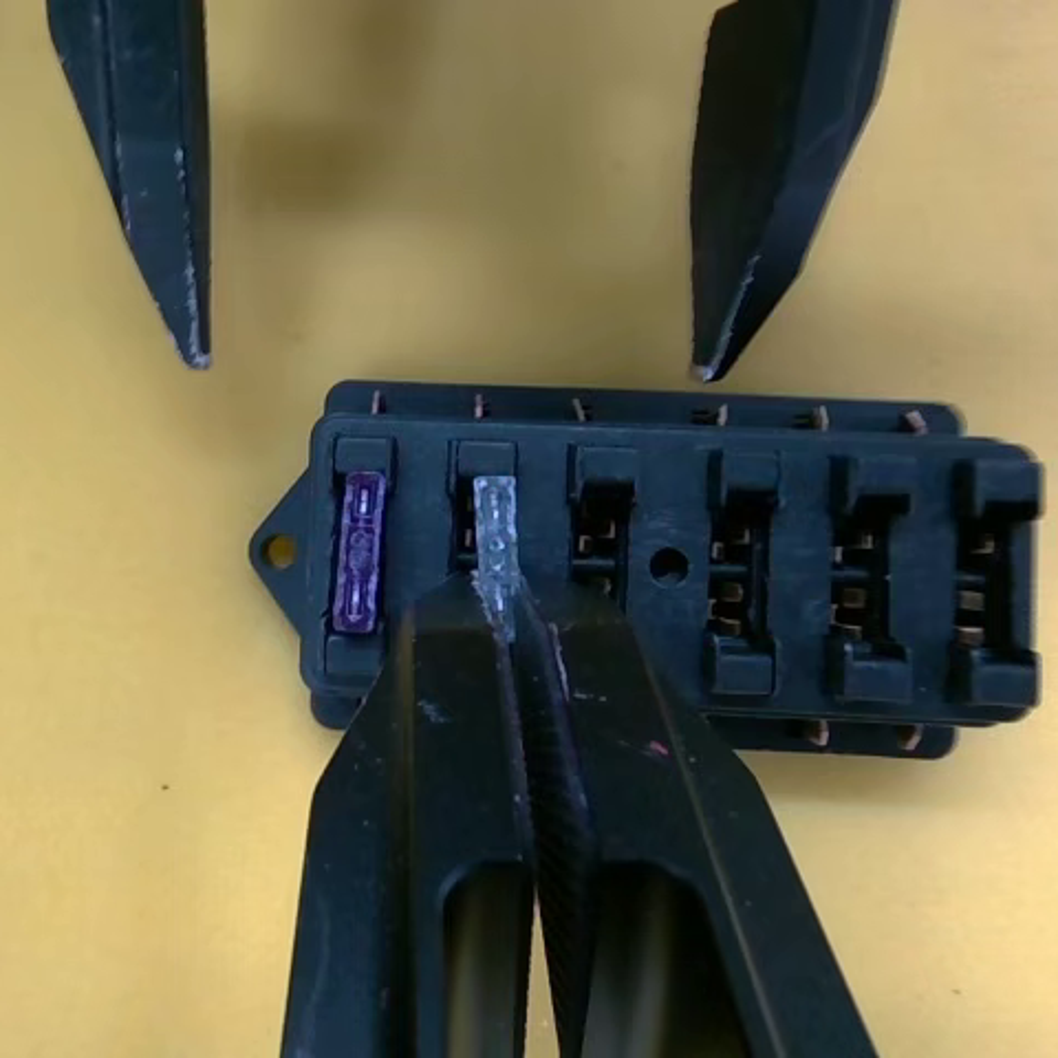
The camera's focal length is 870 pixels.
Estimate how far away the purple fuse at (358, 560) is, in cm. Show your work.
Physical span ≈ 1.9 cm
Opposite edges: (354, 634), (363, 473)
Span in the image = √((363 − 354)² + (634 − 473)²) = 161 px
Distance = focal length × physical span / span in the image = 870 × 1.9 / 161 = 10.3 cm
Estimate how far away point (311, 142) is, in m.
0.138
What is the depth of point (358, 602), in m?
0.101
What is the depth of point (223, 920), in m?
0.123
